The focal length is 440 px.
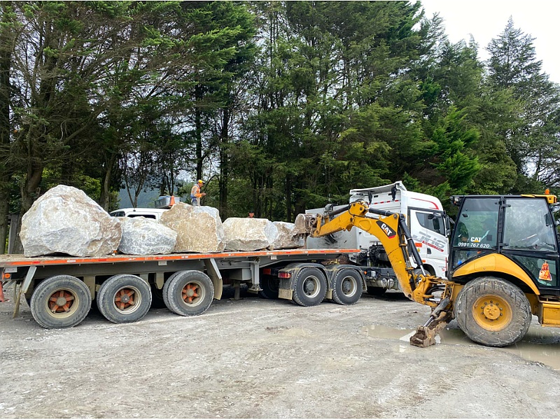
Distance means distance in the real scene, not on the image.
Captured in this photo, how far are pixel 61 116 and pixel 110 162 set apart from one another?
12.2 ft

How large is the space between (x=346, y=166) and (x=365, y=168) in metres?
0.86

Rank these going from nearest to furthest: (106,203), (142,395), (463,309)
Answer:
(142,395) < (463,309) < (106,203)

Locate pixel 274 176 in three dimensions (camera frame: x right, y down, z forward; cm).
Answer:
(-26, -147, 1889)

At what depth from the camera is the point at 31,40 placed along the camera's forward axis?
13055 millimetres

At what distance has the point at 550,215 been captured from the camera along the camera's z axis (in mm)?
6824

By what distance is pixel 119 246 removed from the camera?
28.5 feet

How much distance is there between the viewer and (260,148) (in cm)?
1852

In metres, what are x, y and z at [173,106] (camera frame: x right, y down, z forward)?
(-3.84, -3.77, 15.80)

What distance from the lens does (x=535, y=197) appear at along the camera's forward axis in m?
7.03

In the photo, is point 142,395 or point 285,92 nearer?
point 142,395

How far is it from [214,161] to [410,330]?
1461cm

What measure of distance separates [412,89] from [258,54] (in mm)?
7184

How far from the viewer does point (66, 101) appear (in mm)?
13711

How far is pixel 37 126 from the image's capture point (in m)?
13.1

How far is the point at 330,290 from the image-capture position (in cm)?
1101

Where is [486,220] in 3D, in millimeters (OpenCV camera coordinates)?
(3406, 179, 7207)

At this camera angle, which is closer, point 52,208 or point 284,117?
point 52,208

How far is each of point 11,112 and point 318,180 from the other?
481 inches

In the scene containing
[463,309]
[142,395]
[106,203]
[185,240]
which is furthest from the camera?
[106,203]

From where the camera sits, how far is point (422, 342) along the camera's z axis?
22.1 ft

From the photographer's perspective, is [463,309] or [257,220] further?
[257,220]

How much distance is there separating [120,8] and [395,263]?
31.0ft
